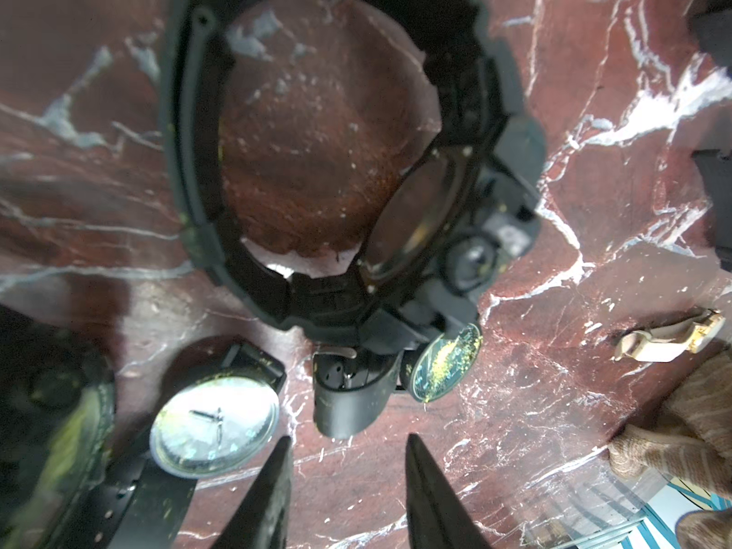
1. What's farther from the viewpoint: the spot at pixel x=306, y=217 or the spot at pixel x=615, y=321?
The spot at pixel x=615, y=321
2. What's farther from the viewpoint: the spot at pixel x=135, y=505 or the spot at pixel x=29, y=463?
The spot at pixel x=135, y=505
3. What's farther from the viewpoint: the silver-dial watch at x=214, y=433 or the spot at pixel x=5, y=181?
The silver-dial watch at x=214, y=433
4. What's farther from the viewpoint: the spot at pixel x=45, y=443 or the spot at pixel x=590, y=115?
The spot at pixel x=590, y=115
5. Length of the straight line joining the silver-dial watch at x=214, y=433 and the spot at pixel x=5, y=181? No need to be exact. Say it as you would aloud.
Eighty-four millimetres
6. Find the real distance, not the image one, between the spot at pixel x=135, y=505 and the spot at pixel x=590, y=115. No need to be exact. Say it as you would aloud.
One hundred ninety-seven millimetres
